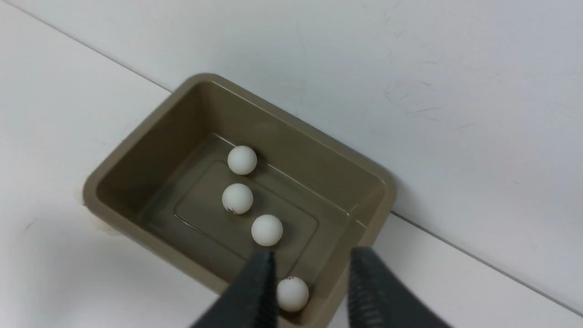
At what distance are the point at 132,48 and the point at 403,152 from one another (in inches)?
16.05

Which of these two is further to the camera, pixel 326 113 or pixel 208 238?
pixel 208 238

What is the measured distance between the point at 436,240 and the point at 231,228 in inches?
11.17

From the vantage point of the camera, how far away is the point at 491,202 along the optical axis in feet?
1.562

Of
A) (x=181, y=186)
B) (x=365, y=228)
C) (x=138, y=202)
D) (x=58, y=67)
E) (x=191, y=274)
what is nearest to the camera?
(x=191, y=274)

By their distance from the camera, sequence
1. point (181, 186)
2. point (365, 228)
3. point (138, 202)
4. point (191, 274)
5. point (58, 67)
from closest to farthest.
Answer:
point (191, 274) → point (365, 228) → point (138, 202) → point (181, 186) → point (58, 67)

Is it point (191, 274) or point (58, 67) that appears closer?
point (191, 274)

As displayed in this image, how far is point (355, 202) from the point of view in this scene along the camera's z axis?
56.2 cm

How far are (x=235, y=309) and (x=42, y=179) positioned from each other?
565 mm

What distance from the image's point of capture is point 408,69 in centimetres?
38.7

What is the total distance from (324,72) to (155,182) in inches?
10.45

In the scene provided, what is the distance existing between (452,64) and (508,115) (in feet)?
0.229

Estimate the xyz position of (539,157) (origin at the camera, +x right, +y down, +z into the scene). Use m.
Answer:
(0.225, -0.013, 0.390)

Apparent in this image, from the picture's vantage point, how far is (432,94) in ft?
1.301

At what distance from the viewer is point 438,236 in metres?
0.587

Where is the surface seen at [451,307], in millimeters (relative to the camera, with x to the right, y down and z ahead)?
(195, 176, 537)

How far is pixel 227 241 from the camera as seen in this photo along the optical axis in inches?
21.05

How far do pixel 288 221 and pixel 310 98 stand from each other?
0.565 ft

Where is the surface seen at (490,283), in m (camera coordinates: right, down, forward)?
(0.257, 0.151, 0.560)

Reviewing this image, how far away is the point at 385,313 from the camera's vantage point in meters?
0.081

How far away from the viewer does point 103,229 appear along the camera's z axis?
1.721 ft

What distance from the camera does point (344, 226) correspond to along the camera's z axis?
1.863 ft

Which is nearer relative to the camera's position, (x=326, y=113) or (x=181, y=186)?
(x=326, y=113)
